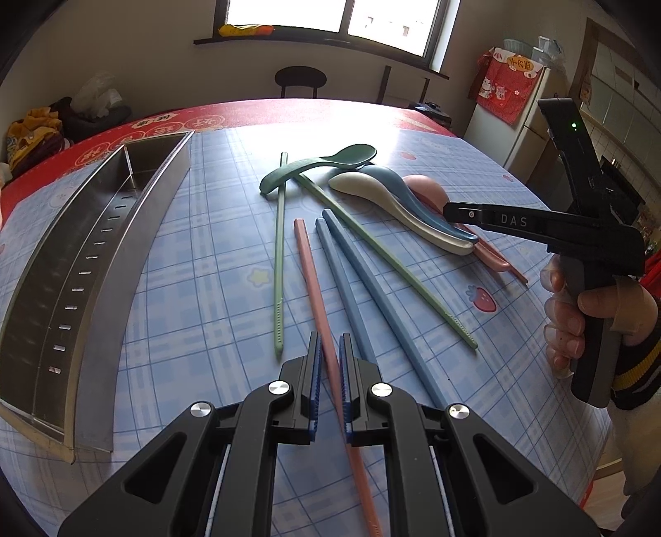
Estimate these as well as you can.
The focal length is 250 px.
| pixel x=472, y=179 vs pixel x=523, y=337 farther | Pixel x=472, y=179. |
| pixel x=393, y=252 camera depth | 0.188 meters. |
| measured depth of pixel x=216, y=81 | 0.828 meters. |
